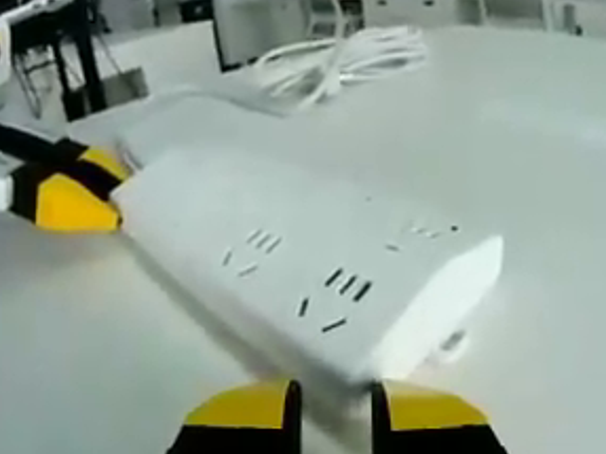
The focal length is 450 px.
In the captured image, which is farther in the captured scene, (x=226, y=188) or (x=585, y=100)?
(x=585, y=100)

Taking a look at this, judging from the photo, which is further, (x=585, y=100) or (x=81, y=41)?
(x=81, y=41)

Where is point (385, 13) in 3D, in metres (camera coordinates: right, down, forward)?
(0.533, -1.412, 2.697)

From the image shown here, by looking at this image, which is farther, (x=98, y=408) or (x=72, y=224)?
(x=72, y=224)

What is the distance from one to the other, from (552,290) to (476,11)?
252.8cm

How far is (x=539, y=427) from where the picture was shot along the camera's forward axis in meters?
0.122

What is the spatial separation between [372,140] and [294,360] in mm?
227

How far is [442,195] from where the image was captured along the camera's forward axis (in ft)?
0.832

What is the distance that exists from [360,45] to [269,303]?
41.4cm

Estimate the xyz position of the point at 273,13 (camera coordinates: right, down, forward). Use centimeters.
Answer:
(-28.7, -188.0, 365.0)

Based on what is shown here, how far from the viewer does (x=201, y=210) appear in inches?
8.58

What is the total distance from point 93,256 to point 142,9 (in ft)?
17.461

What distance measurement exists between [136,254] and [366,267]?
6.16 inches

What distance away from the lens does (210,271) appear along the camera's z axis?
18.6 cm

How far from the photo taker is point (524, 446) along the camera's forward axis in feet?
0.383

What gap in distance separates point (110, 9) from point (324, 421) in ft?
18.224

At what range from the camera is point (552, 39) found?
2.204 ft

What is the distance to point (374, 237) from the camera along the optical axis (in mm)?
169

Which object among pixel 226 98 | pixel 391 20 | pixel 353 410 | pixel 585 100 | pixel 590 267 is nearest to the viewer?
pixel 353 410

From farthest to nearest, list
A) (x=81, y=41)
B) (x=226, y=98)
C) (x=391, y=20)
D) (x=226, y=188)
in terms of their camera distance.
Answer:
(x=391, y=20) → (x=81, y=41) → (x=226, y=98) → (x=226, y=188)

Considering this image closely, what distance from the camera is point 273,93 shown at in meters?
0.477

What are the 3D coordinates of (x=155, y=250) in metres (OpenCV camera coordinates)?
(-0.079, 0.013, 0.229)

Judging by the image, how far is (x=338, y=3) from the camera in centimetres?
290.7
